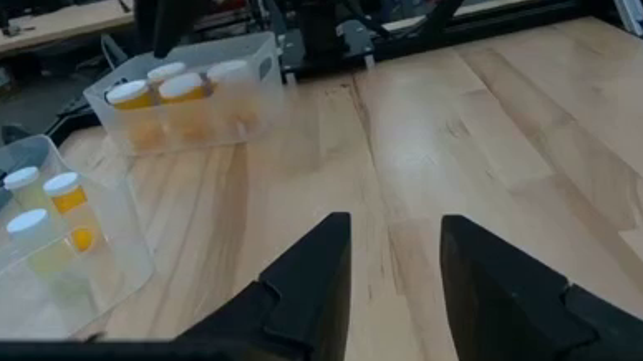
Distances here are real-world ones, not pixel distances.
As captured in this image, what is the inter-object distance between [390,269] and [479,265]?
0.902 feet

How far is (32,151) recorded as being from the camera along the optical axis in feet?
1.644

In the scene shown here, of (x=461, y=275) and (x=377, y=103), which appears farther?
(x=377, y=103)

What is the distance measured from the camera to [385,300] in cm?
32.8

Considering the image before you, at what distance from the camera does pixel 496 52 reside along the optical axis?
63.6 cm

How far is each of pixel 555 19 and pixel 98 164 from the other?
0.589m

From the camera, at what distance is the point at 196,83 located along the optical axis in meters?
0.554

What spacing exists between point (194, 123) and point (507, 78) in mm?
334

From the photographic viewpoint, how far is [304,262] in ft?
0.273

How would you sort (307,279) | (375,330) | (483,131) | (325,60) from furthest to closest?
(325,60) > (483,131) > (375,330) > (307,279)

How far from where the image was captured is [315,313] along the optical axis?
6.7 centimetres

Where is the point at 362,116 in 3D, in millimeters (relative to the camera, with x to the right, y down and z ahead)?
(43, -67, 563)

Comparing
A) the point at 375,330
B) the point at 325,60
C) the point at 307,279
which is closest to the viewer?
the point at 307,279

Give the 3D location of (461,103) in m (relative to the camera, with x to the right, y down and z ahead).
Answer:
(0.142, -0.078, 0.533)

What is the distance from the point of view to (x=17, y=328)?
1.181 feet

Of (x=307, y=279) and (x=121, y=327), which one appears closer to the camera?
(x=307, y=279)

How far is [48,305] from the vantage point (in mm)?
366

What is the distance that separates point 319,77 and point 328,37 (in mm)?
55

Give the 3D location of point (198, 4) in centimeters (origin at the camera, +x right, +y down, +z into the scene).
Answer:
(-11.1, -16.0, 48.4)

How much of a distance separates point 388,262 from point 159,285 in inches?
6.46

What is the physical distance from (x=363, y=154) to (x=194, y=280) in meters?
0.189

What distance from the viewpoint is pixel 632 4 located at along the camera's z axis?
0.584 metres
